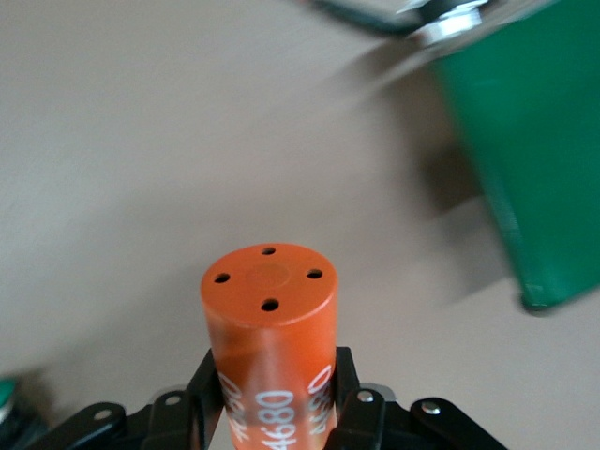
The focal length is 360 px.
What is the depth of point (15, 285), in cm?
23.8
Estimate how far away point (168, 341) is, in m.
0.260
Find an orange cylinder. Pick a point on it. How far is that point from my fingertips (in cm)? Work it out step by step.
Where the fingertips would meet: pixel (280, 366), depth ≈ 16.4 cm
Orange cylinder: pixel (269, 294), depth ≈ 11.5 cm
Ahead = object depth − fingertip depth = 11.5 − 16.4 = -4.9 cm
Right of the fingertips ≈ 0.0 cm
Down from the fingertips ≈ -4.2 cm
Straight-line distance = √(ahead² + right² + down²) = √((-4.9)² + 0.0² + (-4.2)²) = 6.5 cm
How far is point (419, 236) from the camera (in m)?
0.254
